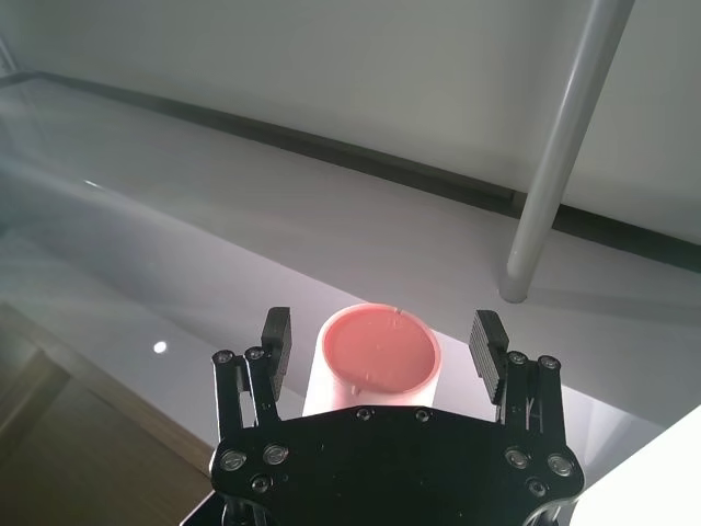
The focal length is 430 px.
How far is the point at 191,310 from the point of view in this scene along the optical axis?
129.6cm

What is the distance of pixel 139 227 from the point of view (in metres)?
1.10

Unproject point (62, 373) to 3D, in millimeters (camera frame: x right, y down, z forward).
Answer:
(-1011, 367, 1491)

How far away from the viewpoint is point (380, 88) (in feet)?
3.07

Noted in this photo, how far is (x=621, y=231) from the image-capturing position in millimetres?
895

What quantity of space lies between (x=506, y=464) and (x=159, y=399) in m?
1.44

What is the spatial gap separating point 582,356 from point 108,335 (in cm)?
148.4

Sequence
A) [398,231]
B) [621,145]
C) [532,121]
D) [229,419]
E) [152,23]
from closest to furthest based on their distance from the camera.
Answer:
[229,419] → [621,145] → [532,121] → [398,231] → [152,23]

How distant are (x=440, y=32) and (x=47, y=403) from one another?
5.289 ft

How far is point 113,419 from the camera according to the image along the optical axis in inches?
54.05

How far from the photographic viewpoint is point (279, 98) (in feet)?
3.65

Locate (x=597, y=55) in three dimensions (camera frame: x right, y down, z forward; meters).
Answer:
(0.290, -0.252, 0.508)

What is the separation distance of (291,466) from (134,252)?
127.3cm

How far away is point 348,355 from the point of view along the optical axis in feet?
0.58

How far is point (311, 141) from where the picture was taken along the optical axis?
1.21 metres

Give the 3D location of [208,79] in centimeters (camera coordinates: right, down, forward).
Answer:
(-40.7, -53.0, 120.9)

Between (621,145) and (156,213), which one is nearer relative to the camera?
(621,145)

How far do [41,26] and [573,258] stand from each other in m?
1.81

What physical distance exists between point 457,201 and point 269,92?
21.98 inches

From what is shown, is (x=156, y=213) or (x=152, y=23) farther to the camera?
(x=152, y=23)

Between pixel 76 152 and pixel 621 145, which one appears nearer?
pixel 621 145

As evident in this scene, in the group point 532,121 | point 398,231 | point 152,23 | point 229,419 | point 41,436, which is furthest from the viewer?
point 41,436

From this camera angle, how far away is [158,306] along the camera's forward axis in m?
1.43
